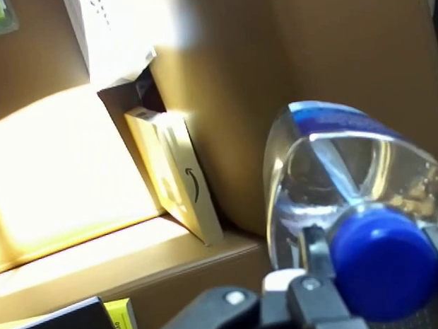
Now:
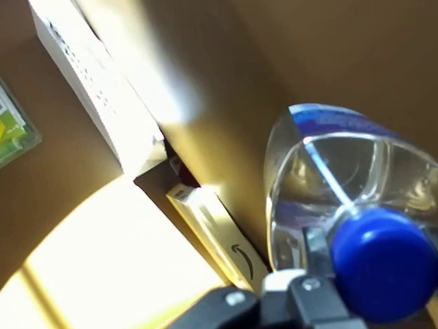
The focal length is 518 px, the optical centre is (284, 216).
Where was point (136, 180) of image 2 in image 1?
[100, 92]
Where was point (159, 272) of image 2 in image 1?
[99, 184]
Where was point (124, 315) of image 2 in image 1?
[55, 216]
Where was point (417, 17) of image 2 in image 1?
[392, 17]
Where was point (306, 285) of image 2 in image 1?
on the gripper
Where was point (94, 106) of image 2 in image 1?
[81, 11]
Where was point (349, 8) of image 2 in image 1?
out of view
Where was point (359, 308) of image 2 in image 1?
on the gripper
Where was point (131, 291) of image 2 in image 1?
[67, 195]
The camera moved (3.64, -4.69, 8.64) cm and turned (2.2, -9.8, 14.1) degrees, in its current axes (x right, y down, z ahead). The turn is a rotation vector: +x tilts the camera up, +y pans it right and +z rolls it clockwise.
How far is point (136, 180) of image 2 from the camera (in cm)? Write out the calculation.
In image 1: (100, 92)
Lens distortion: small
With the camera's turn undone = (100, 92) rotated by (-2.2, 9.8, -14.1) degrees = (174, 153)
Parallax in x = 174 − 136 = 38 px
Pixels from centre = 174 − 284 = -110 px
Depth = (focal length × move right − pixels from centre × move ahead) ÷ parallax = (518 × 3.64 − (-110) × 8.64) ÷ 38 = (1885.52 − (-950.4)) ÷ 38 = 2835.92 ÷ 38 = 74.6 cm
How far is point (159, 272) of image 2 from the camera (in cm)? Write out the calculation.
In image 1: (99, 184)
Lens distortion: small
With the camera's turn undone = (99, 184) rotated by (-2.2, 9.8, -14.1) degrees = (194, 238)
Parallax in x = 194 − 159 = 35 px
Pixels from centre = 194 − 284 = -90 px
Depth = (focal length × move right − pixels from centre × move ahead) ÷ parallax = (518 × 3.64 − (-90) × 8.64) ÷ 35 = (1885.52 − (-777.6)) ÷ 35 = 2663.12 ÷ 35 = 76.1 cm
